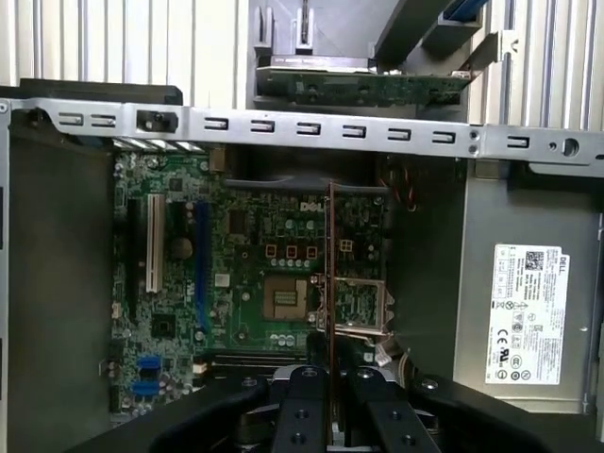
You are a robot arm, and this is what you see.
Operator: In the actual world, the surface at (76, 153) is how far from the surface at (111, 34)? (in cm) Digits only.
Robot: 13.1
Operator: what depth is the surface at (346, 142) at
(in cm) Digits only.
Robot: 18.0
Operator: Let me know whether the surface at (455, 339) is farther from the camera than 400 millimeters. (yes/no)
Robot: no
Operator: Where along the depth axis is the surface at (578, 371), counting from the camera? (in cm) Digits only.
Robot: 20.8
